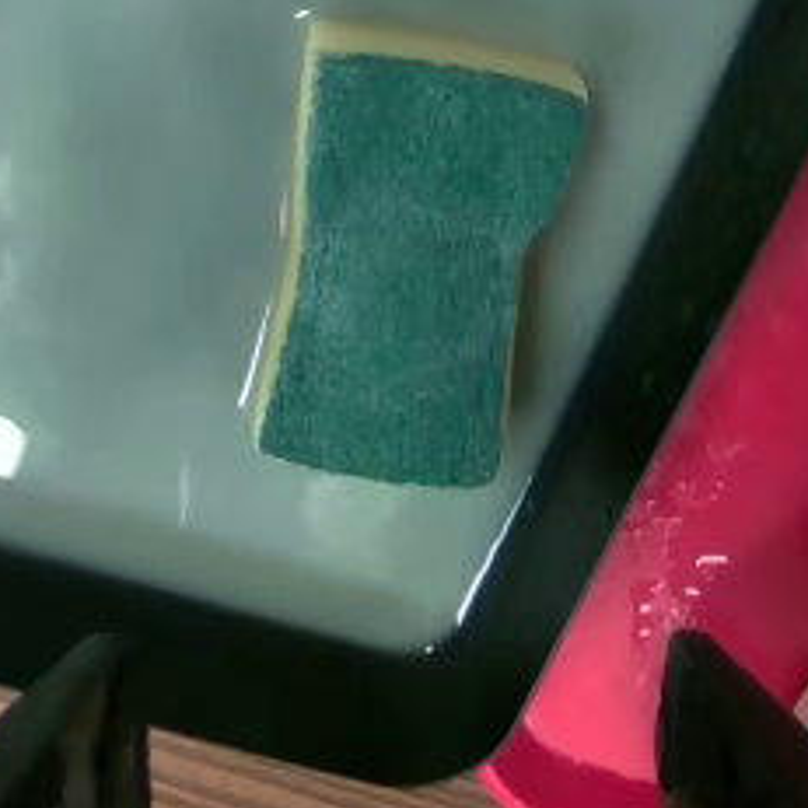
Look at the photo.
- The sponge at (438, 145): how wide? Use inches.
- Approximately 1.8 inches
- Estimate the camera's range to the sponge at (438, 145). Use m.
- Approximately 0.217 meters
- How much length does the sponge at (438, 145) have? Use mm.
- Approximately 94 millimeters
